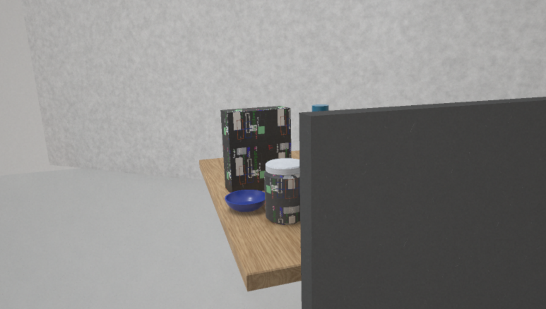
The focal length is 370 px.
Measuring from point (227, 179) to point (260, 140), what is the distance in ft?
0.42

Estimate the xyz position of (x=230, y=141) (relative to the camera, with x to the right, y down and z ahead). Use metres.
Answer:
(-0.099, -0.030, 0.851)

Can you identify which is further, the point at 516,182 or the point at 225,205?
the point at 225,205

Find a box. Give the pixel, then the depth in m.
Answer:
(253, 144), 0.874 m

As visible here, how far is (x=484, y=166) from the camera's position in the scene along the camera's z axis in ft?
0.86

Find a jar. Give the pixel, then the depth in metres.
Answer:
(282, 191), 0.688 metres

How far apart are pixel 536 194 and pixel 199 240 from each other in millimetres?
2595

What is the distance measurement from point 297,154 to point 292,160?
0.55 m

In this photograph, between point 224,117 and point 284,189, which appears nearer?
point 284,189

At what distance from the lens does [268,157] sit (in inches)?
35.30

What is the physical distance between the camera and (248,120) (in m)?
0.86

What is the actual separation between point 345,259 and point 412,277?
61 mm

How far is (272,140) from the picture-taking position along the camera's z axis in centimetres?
89.1

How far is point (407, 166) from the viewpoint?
0.24 m

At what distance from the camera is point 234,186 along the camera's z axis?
0.88 meters

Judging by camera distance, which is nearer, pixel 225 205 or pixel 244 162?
pixel 225 205

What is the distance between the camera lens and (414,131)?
23.9 cm

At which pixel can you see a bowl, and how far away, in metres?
(245,199), 0.828 metres

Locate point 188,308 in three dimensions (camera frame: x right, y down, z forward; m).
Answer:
(-0.443, 0.813, 1.936)

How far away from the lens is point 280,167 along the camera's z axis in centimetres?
68.5
